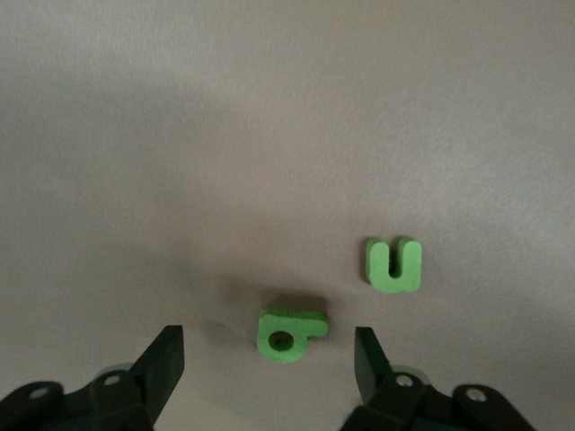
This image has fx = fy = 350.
Give me the range from the camera to the spot at pixel (127,21). Reply in plain English.
Answer:
It's roughly 14.3 cm from the lens.
Please report the distance between the lens and the spot at pixel (445,154). Reply in plain English.
Answer:
Roughly 15.3 cm.
Depth-wise, how much farther is the spot at pixel (146,102) than the spot at pixel (373,390)? Reply in plain English.
Answer:
By about 3.0 cm.
Any idea how far the spot at pixel (445,154) is from the spot at pixel (373,390)? Reply in plain English.
Answer:
roughly 10.2 cm
